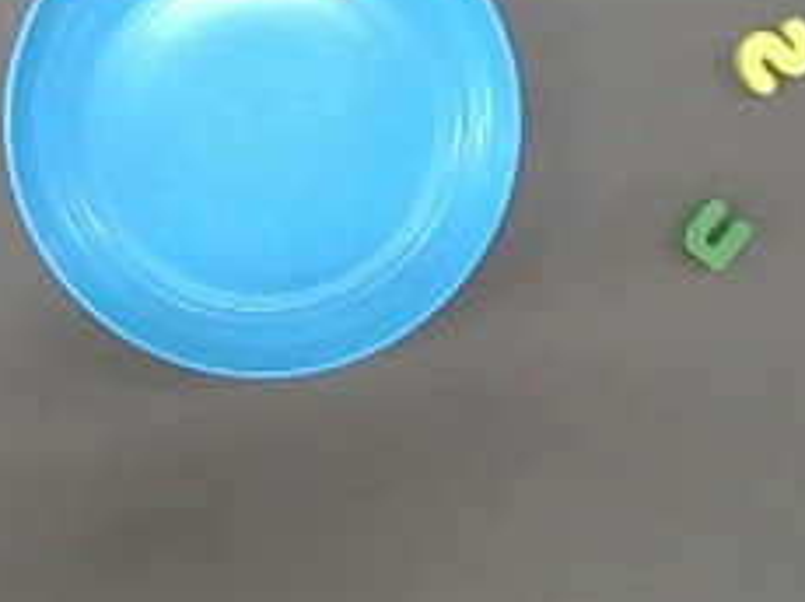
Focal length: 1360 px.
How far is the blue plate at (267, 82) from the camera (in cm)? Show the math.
Physical size ≈ 19.8 cm
Edge pixels: (5, 122), (519, 122)
Size in the image = 519 - 5 = 514 px
Distance from the camera = focal length * physical size / size in the image = 1360 * 19.8 / 514 = 52.4 cm
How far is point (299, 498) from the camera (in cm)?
56.7
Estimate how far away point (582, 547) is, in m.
0.576
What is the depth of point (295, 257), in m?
0.544
